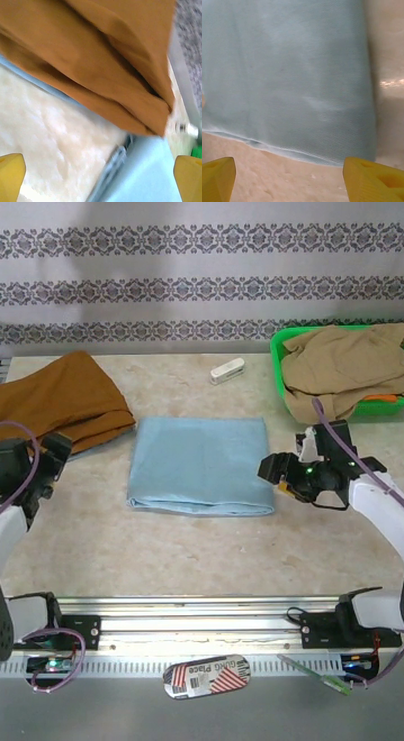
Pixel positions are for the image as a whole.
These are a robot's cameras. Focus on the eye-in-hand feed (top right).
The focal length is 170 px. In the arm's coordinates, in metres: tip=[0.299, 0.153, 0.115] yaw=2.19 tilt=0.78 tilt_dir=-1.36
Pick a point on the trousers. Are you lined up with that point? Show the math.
Trousers: at (284, 71)
Spot straight below the gripper: (343, 132)
Error right in the image: about -0.071 m
Error up in the image: about 0.054 m
Image right, in the arm's axes = (cos(yaw), sin(yaw)) = (cos(2.19), sin(2.19)) = (-0.580, 0.814)
Image up, in the arm's axes = (-sin(yaw), cos(yaw)) = (-0.814, -0.580)
Move = error right * image right + error up * image up = -0.071 * (-0.580, 0.814) + 0.054 * (-0.814, -0.580) = (-0.003, -0.089) m
Goal = tip + move = (0.299, 0.153) + (-0.003, -0.089) = (0.296, 0.064) m
Length of the move = sqrt((-0.003)^2 + (-0.089)^2) = 0.089 m
Lined up (within 0.02 m)? 0.089 >= 0.02, so no
